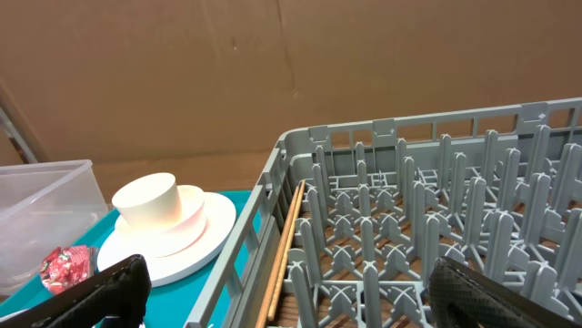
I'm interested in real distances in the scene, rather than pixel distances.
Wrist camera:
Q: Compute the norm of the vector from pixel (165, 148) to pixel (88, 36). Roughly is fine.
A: Estimated: 12 inches.
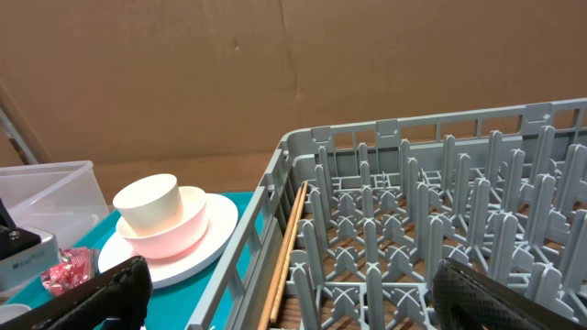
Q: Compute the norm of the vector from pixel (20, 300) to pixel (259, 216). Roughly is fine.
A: Estimated: 12 inches.
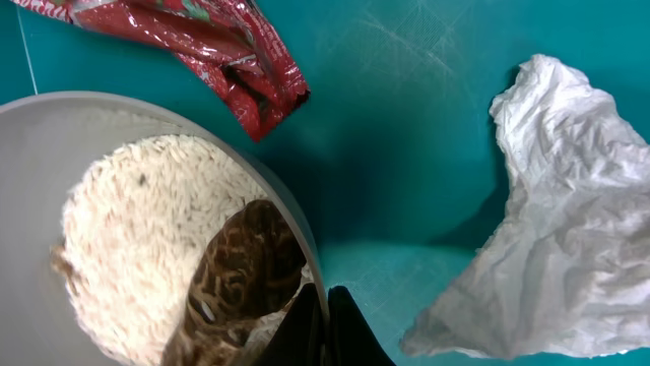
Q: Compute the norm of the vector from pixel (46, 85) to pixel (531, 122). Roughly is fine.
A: Estimated: 7 inches.
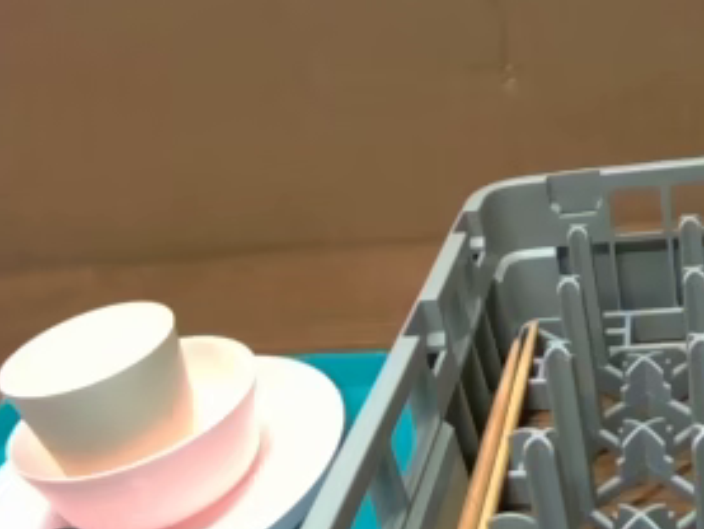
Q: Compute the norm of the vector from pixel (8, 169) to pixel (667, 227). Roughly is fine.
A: Estimated: 25 inches.
